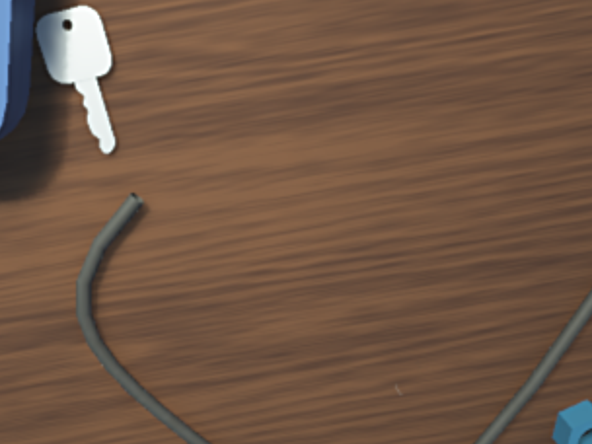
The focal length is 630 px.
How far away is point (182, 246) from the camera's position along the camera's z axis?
0.267m

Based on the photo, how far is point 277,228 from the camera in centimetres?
27.0

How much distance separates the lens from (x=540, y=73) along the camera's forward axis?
0.867 ft

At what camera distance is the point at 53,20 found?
233 mm

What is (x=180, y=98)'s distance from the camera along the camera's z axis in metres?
0.250

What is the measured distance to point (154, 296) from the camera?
273 mm

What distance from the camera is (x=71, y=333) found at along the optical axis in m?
0.273
